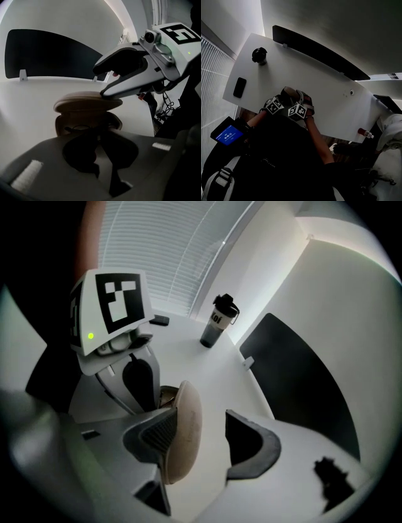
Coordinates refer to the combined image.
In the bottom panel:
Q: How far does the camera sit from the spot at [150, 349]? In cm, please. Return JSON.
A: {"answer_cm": 15}
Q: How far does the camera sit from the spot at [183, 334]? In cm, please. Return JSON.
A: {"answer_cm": 41}
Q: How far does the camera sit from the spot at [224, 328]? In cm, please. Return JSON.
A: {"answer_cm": 35}
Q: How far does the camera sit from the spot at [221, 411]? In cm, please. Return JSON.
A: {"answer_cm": 25}
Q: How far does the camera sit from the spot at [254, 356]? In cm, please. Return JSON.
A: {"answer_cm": 40}
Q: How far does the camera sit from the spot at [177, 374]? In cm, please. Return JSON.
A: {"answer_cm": 28}
